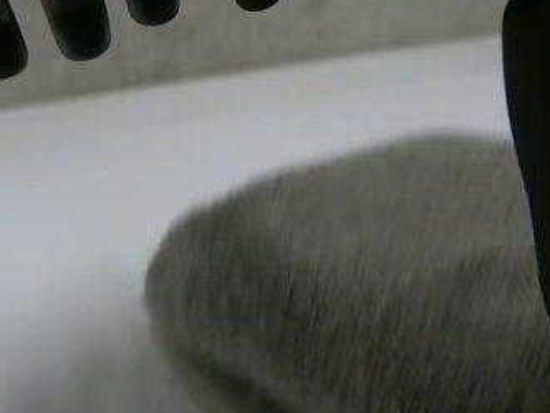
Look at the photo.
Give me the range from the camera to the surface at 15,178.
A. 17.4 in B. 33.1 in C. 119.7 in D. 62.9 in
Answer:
A.
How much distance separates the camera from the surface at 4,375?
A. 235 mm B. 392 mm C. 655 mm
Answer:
A.
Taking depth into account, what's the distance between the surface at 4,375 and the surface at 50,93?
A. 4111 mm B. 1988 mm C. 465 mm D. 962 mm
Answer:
C.
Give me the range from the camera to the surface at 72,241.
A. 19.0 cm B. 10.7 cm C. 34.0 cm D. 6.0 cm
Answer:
C.
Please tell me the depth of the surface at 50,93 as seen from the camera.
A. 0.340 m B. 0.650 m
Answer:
B.
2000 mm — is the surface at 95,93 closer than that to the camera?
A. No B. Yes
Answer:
B.
